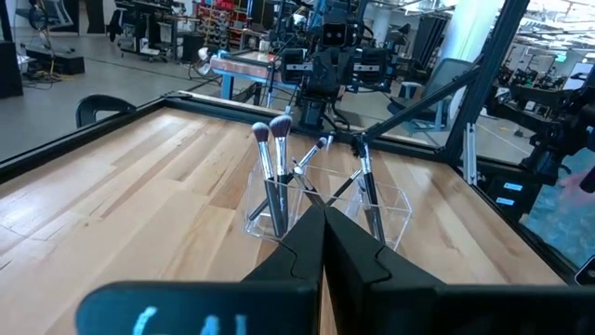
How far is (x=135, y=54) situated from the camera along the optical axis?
4.61 metres

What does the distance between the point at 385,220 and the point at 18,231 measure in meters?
0.44

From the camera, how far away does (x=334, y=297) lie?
8.6 cm

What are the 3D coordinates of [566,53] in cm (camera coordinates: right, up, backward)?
(273.8, 120.3, -305.8)

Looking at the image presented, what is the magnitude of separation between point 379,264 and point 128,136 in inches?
23.19

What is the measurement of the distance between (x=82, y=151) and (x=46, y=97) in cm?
314.6

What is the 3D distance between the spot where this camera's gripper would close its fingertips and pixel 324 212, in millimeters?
12

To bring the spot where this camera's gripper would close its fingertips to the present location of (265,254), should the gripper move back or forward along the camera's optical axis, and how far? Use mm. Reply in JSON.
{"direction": "forward", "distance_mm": 227}

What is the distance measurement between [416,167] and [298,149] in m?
0.28

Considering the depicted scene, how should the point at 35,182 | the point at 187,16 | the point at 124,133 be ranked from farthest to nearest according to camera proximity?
the point at 187,16 > the point at 124,133 > the point at 35,182

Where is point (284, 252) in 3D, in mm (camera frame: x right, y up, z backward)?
(-4, -19, -69)

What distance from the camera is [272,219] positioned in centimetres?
36.1

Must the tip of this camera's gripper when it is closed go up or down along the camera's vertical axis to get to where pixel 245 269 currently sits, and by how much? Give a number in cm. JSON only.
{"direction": "down", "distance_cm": 8.2}

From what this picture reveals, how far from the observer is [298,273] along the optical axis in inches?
2.38

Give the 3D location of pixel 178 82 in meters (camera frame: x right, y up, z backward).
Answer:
(-1.569, 1.142, -3.871)

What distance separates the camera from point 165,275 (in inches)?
11.14

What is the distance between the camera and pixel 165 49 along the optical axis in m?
4.44

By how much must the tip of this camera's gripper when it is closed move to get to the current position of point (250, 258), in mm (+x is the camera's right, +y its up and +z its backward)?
(-63, -76, -217)

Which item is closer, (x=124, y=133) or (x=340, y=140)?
(x=124, y=133)

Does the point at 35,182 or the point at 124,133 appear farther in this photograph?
the point at 124,133

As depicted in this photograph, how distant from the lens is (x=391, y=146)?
752 millimetres

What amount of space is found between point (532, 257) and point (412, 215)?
0.576 ft

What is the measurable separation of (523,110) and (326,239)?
0.93 meters

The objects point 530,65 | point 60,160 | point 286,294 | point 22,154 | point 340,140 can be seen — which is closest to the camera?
point 286,294

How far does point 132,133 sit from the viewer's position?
1.833ft

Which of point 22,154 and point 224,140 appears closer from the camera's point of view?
point 22,154

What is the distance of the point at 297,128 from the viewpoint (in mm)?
739
